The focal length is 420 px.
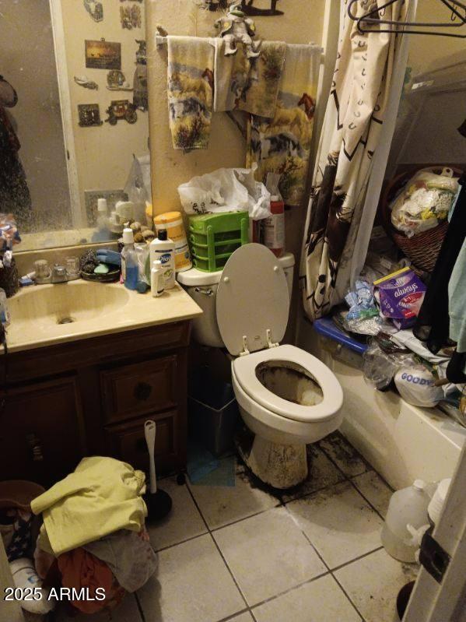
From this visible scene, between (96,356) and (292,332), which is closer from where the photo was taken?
(96,356)

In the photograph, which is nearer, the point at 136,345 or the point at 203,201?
the point at 136,345

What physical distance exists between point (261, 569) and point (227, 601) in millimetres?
152

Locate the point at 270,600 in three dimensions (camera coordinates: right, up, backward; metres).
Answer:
(0.12, -0.91, -1.33)

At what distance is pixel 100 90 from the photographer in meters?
1.42

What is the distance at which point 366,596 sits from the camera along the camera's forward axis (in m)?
1.36

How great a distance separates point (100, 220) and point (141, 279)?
0.95ft

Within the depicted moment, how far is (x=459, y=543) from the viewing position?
543mm

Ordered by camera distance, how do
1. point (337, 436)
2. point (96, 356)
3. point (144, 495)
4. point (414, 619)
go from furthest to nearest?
1. point (337, 436)
2. point (144, 495)
3. point (96, 356)
4. point (414, 619)

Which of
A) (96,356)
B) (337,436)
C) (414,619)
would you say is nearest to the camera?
(414,619)

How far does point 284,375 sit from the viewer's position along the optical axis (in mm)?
1793

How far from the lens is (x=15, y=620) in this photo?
33.0 inches

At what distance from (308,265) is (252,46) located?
0.87 m

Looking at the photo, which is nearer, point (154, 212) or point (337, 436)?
point (154, 212)

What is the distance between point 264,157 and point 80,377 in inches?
43.4

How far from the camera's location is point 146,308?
1400 millimetres

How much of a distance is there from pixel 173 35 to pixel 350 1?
25.4 inches

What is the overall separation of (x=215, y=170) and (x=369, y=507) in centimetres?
146

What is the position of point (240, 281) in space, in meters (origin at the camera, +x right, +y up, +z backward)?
(0.03, 0.12, -1.68)

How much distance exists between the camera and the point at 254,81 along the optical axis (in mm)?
1578

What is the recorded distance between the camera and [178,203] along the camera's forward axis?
169cm

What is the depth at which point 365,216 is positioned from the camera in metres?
1.68

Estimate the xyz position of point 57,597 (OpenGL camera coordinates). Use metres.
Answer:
(-0.50, -0.82, -1.22)
